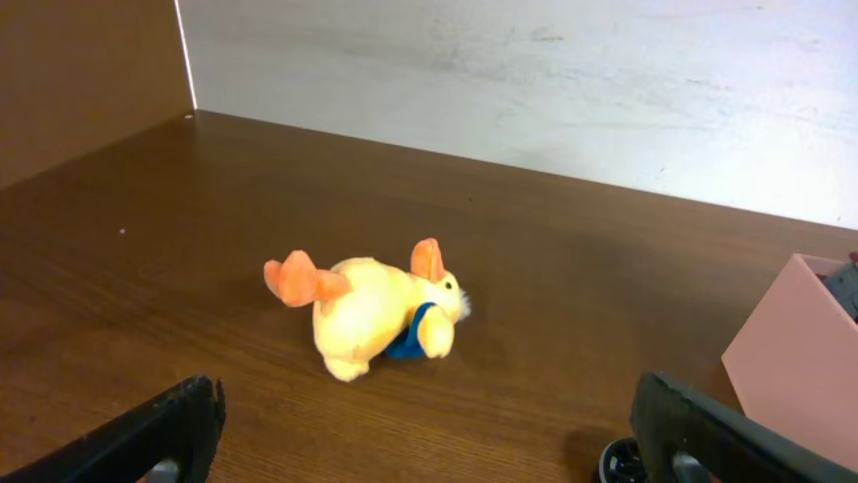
claw tip to the yellow plush duck distance = 186 mm
distance from fingertips to the box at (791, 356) = 284 mm
